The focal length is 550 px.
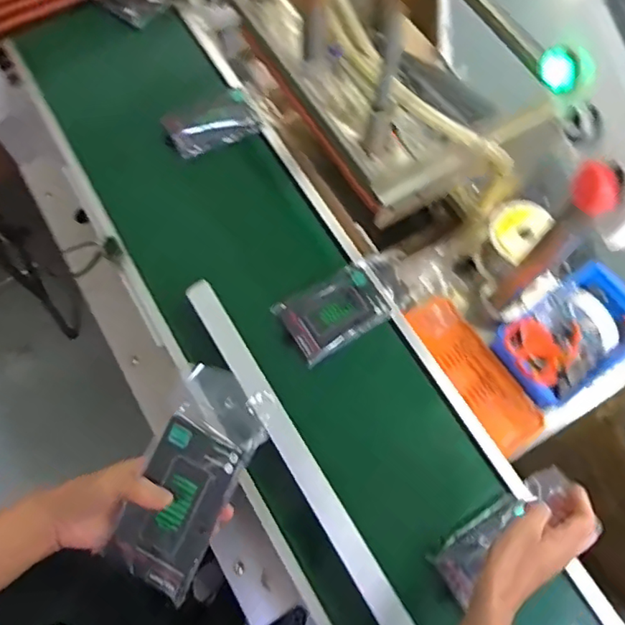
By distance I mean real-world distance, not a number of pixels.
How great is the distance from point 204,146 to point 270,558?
58.3cm

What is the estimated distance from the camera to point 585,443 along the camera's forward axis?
102.5 cm

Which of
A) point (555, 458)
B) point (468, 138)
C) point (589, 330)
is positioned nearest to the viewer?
point (468, 138)

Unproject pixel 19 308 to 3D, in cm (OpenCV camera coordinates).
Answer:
(-78.7, -1.2, 147.1)

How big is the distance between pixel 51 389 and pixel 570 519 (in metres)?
1.461

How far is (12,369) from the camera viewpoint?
1.536m

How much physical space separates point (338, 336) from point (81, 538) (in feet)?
1.241

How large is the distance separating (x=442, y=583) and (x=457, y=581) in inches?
0.66

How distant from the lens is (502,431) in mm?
761

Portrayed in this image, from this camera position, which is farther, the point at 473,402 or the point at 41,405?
the point at 41,405

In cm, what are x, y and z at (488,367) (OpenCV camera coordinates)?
(25.6, 8.0, 79.9)

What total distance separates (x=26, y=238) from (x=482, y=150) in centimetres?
124.9

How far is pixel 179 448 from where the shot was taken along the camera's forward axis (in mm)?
485

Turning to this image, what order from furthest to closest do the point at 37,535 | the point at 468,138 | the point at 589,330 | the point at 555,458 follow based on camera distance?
the point at 555,458, the point at 589,330, the point at 468,138, the point at 37,535

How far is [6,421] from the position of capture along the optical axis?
1.531 m

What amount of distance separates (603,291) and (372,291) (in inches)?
13.34

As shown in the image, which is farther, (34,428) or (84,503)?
(34,428)

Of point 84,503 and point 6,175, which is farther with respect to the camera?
point 6,175

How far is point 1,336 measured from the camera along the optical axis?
4.945ft

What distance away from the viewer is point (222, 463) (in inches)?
18.80

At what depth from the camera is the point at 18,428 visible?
1.543 metres

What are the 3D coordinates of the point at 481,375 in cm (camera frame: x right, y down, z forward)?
(24.5, 9.2, 79.6)

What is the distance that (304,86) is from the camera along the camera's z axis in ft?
2.105
